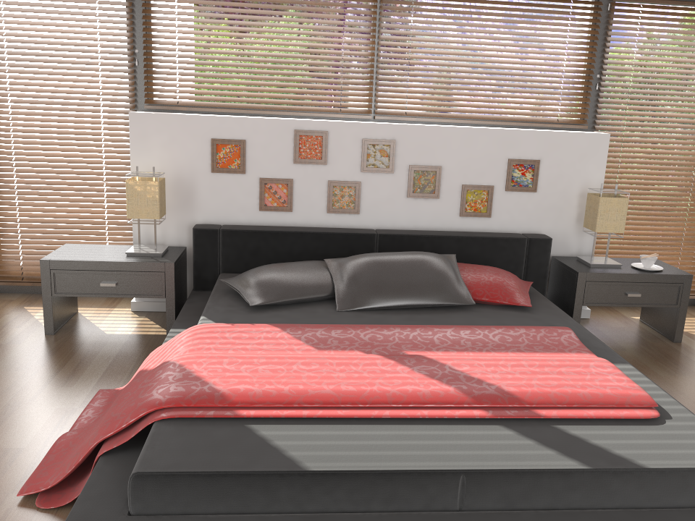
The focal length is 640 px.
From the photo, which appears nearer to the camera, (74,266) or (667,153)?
(74,266)

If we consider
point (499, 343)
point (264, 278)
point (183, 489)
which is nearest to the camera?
point (183, 489)

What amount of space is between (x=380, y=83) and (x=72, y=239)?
2203mm

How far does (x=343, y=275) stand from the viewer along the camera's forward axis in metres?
3.31

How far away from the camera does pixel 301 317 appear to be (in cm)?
305

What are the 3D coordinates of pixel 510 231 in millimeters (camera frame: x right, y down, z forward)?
(1030, -181, 4055)

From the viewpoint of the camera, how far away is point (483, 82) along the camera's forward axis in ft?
13.4

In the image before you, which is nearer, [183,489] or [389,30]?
[183,489]

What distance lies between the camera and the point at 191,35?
3.95 m

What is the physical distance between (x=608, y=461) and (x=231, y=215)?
8.62 feet

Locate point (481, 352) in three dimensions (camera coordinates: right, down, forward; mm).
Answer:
(548, 379, 2632)

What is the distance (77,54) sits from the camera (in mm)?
3881

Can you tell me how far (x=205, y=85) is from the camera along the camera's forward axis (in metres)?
3.98

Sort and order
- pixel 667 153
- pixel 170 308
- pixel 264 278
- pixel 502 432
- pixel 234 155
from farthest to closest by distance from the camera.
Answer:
pixel 667 153 > pixel 234 155 > pixel 170 308 > pixel 264 278 > pixel 502 432

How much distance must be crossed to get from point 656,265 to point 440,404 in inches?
94.1

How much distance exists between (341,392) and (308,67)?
97.2 inches

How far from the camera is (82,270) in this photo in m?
3.46

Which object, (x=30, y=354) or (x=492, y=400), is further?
(x=30, y=354)

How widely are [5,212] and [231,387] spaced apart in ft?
8.87

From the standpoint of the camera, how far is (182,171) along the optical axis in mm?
3808

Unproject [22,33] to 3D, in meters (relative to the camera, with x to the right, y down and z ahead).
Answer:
(-1.93, -1.35, 3.83)

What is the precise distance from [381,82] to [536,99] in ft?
3.32

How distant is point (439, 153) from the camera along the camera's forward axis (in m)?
3.90
